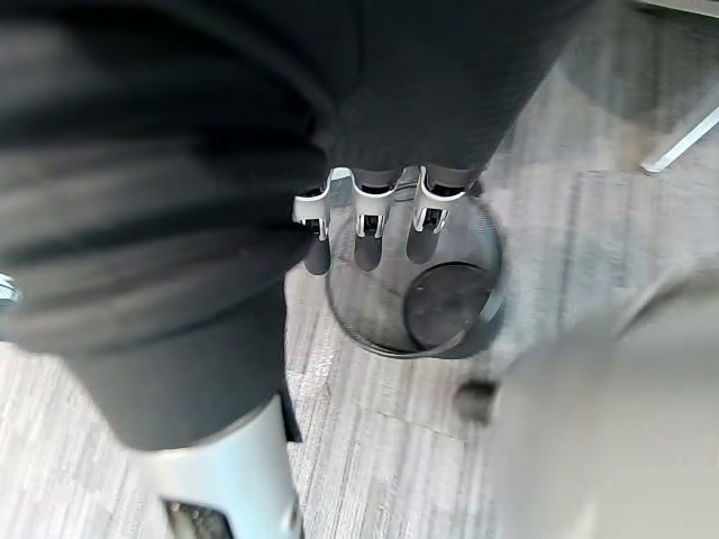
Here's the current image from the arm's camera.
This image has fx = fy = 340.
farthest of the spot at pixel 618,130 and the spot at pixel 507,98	The spot at pixel 618,130.
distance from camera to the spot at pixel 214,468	0.06 metres.
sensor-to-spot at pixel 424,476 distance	0.55 metres.
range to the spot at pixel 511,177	0.59 metres.
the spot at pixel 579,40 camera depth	0.59 metres.
